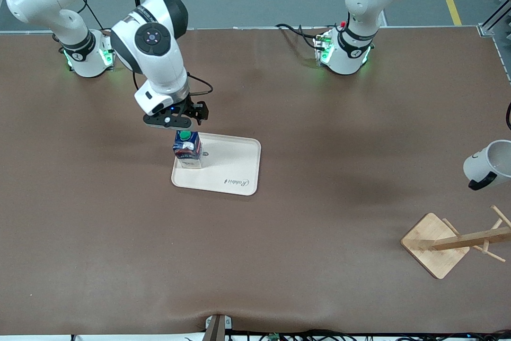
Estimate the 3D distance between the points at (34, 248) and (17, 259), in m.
0.06
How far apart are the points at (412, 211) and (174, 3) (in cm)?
99.2
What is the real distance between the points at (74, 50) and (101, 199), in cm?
55.3
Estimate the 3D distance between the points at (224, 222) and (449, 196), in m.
0.79
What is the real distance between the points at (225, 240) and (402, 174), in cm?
67.3
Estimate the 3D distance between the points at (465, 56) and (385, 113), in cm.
47.2
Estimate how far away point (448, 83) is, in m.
1.25
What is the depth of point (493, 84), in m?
1.25
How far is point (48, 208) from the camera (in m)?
1.10
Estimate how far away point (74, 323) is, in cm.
96.4
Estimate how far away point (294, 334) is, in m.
0.95
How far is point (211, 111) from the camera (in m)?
1.22
